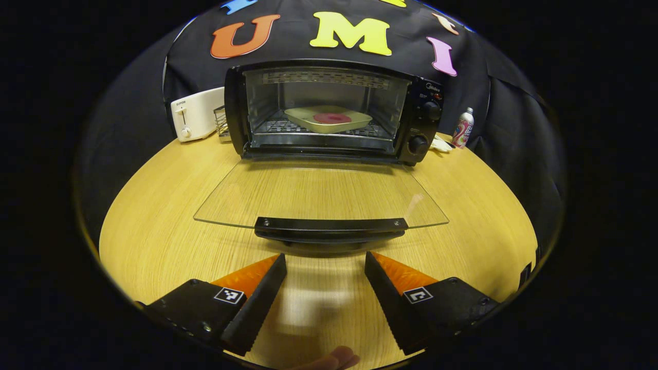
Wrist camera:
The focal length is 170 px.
Query: How far is pixel (x=367, y=216) from me, looking through this camera (cm)? Return JSON.
Result: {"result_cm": 19.7}
Query: How far is pixel (x=321, y=159) from where the picture was taken (cm)? Return JSON.
Result: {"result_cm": 27.8}
Query: What's the camera depth reading for pixel (x=400, y=146) (cm)? Return JSON.
Result: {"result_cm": 24.6}
Query: What distance is pixel (x=408, y=276) from the camera at (cm)? Return JSON.
Result: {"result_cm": 9.0}
Query: What's the distance to pixel (x=309, y=236) from the camera position (cm)? Return JSON.
Result: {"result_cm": 13.6}
